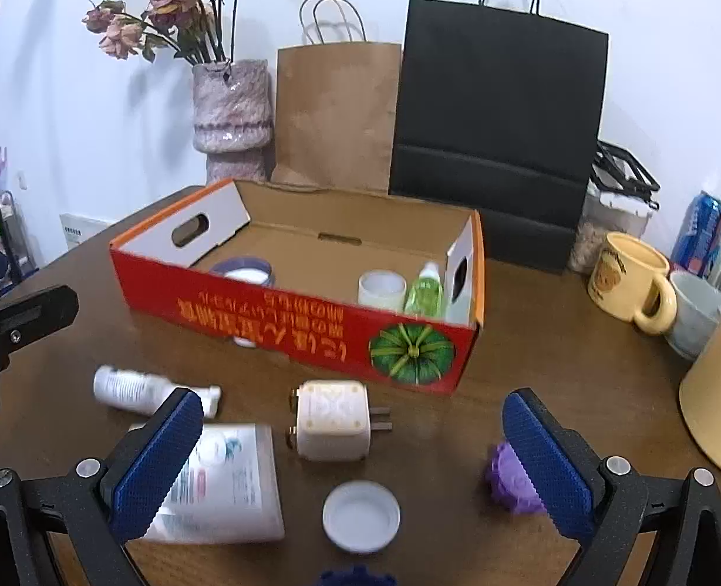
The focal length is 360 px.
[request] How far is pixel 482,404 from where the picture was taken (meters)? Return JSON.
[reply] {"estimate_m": 0.251}
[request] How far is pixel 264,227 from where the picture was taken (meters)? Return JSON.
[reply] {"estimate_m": 0.480}
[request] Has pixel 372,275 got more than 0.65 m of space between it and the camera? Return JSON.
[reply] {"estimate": false}
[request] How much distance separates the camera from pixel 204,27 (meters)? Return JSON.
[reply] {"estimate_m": 0.381}
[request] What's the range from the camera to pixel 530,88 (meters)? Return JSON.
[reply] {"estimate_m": 0.336}
